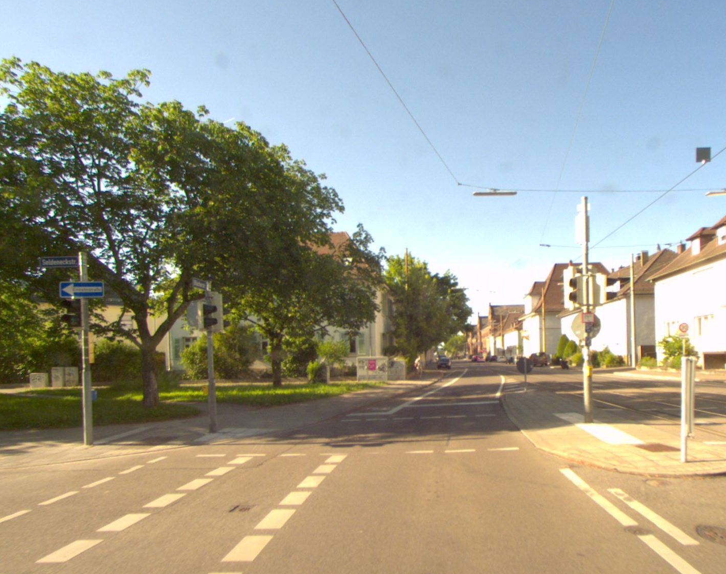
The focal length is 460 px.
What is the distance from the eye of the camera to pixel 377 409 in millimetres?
15298

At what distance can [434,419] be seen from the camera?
11.9m

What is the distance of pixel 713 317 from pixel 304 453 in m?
31.9

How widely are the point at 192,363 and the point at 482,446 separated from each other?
30.3 metres

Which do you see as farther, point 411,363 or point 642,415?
point 411,363

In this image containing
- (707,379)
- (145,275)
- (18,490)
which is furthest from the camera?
(707,379)

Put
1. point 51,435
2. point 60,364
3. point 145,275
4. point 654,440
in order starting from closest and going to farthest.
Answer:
1. point 654,440
2. point 51,435
3. point 145,275
4. point 60,364

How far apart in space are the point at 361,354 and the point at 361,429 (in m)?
24.5

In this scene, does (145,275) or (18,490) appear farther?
(145,275)

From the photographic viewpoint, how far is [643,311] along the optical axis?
42.2 metres

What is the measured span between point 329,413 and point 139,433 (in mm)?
4970

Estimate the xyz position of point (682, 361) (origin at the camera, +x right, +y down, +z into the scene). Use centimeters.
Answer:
(2159, 484, 2845)

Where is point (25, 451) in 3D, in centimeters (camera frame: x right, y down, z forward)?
(-655, 329, 958)

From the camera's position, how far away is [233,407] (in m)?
15.7

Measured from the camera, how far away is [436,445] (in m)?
8.38

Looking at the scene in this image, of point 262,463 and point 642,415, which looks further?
point 642,415

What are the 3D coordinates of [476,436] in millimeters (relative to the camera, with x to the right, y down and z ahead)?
(2353, 3057, 8972)

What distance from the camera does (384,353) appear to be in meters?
37.5

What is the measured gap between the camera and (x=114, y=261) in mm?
17712

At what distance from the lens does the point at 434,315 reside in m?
39.5

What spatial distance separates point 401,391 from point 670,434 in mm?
14604

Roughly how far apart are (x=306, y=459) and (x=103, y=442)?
5.15 meters

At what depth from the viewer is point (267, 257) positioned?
523 inches
